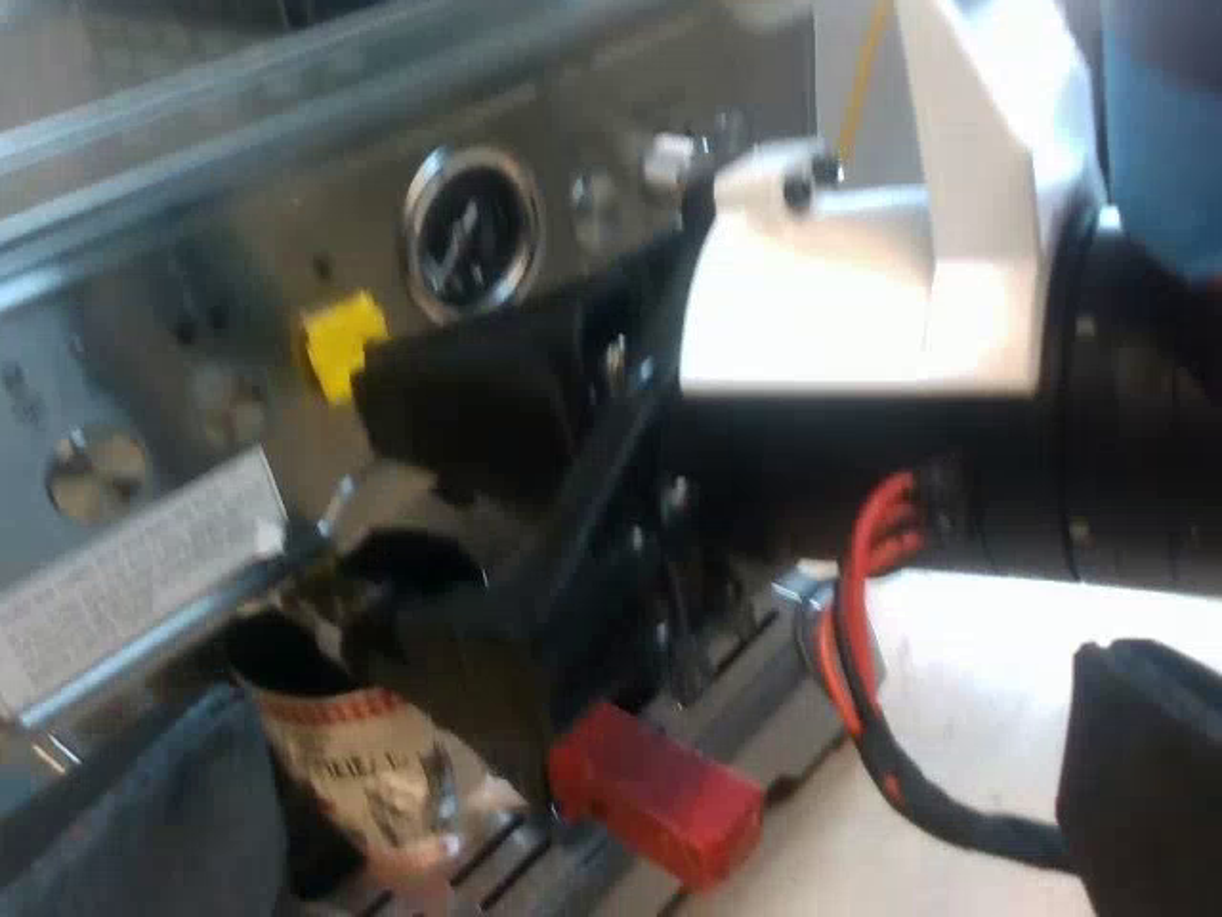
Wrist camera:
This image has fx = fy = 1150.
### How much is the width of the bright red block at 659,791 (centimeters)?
2.5 cm.

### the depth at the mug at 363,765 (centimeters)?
35.0 cm.

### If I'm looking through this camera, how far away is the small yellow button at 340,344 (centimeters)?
25.8 cm.

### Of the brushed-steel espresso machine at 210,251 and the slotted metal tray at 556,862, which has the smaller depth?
The brushed-steel espresso machine.

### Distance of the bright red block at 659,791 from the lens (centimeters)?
24.6 cm.

